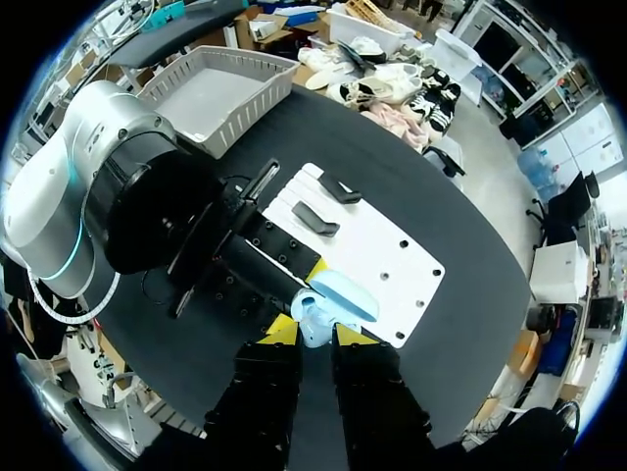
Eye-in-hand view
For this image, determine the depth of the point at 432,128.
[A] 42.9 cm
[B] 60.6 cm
[B]
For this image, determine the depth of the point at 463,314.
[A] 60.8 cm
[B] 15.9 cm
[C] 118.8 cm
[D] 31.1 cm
[D]
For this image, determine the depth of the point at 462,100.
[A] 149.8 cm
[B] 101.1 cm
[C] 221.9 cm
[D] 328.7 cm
[A]
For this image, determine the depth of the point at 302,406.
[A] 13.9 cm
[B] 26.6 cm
[B]
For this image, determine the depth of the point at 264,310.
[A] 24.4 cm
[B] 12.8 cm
[B]
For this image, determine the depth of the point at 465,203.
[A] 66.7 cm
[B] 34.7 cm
[B]
